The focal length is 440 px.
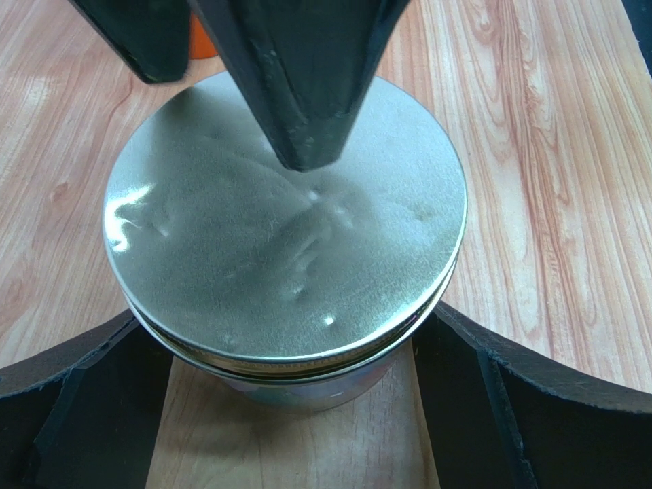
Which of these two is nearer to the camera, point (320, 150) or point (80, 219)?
point (320, 150)

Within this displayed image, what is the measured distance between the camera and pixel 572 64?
0.223 meters

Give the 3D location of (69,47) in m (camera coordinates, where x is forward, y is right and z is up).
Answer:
(0.220, -0.134, 0.103)

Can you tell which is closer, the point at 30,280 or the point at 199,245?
the point at 199,245

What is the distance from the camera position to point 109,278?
0.525ft

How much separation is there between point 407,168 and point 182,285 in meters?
0.055

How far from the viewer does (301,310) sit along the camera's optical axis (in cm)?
8.5

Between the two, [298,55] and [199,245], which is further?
[199,245]

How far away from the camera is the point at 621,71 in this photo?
221 millimetres

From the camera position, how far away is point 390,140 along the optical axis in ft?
0.343

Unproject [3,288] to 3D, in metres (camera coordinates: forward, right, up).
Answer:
(0.156, -0.121, -0.016)

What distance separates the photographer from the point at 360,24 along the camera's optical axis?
68mm

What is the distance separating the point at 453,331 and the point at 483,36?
18.3 centimetres

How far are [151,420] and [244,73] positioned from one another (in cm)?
9.8

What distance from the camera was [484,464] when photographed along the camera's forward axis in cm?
9.3

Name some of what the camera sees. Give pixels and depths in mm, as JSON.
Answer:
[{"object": "lid", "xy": [285, 224], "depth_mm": 94}]

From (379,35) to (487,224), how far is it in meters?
0.120

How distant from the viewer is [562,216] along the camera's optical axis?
0.180m
